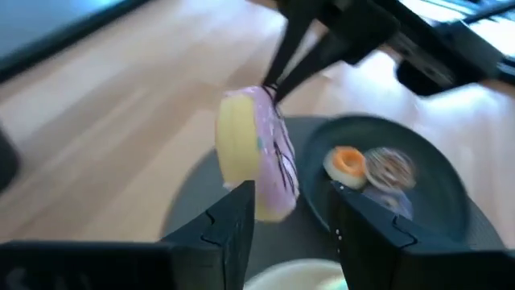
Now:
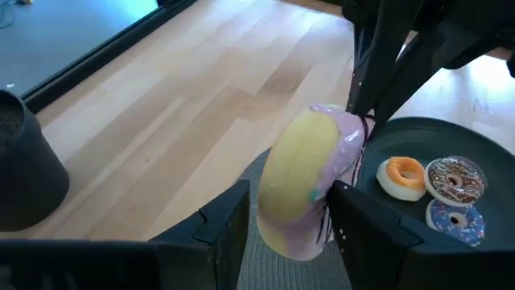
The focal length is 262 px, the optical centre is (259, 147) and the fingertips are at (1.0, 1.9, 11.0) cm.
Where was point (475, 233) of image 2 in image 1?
[403, 214]
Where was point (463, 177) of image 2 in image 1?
[394, 166]
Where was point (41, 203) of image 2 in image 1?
out of view
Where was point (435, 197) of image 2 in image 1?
[373, 184]
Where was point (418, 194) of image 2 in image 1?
[359, 181]
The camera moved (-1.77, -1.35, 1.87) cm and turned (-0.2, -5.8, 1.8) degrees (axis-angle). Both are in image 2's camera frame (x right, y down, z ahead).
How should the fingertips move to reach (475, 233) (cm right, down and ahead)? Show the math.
Match in image 1: (403, 214)
Lens distortion: small
Without the rotation = (403, 214) rotated by (0.2, 5.8, -1.8) degrees = (442, 212)
Shift in x = 442 - 475 = -33 px
Pixels from centre = 442 - 259 = 183 px
Depth = (focal length × move right - pixels from centre × move ahead) / shift = (262 × (-1.77) - 183 × 1.87) / (-33) = (-463.74 - 342.21) / (-33) = -805.95 / (-33) = 24.4 cm
Right of the camera ≈ 20.4 cm
Down from the camera ≈ 8.1 cm
Offset = (right, down, depth) - fingertips = (20.4, 8.1, 24.4) - (1.0, 1.9, 11.0) = (19.4, 6.2, 13.4) cm
If I closed now, would that point be between the fingertips? no
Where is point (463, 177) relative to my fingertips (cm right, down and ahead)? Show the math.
Match in image 1: (394, 166)
Lens distortion: small
Without the rotation = (394, 166) rotated by (0.2, 5.8, -1.8) degrees = (430, 161)
Shift in x = 430 - 463 = -33 px
Pixels from centre = 430 - 259 = 171 px
Depth = (focal length × move right - pixels from centre × move ahead) / shift = (262 × (-1.77) - 171 × 1.87) / (-33) = (-463.74 - 319.77) / (-33) = -783.51 / (-33) = 23.7 cm
Right of the camera ≈ 18.7 cm
Down from the camera ≈ 2.8 cm
Offset = (right, down, depth) - fingertips = (18.7, 2.8, 23.7) - (1.0, 1.9, 11.0) = (17.7, 0.9, 12.7) cm
If I closed now, would that point be between the fingertips? no
